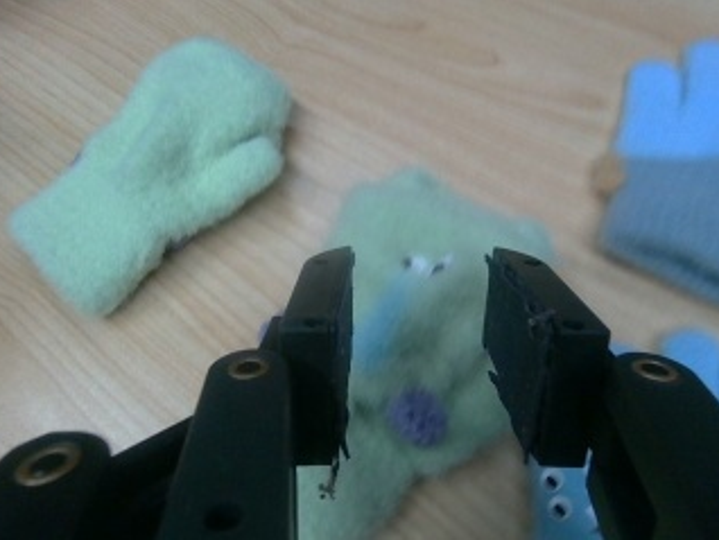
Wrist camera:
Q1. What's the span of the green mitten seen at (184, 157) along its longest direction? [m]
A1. 0.11

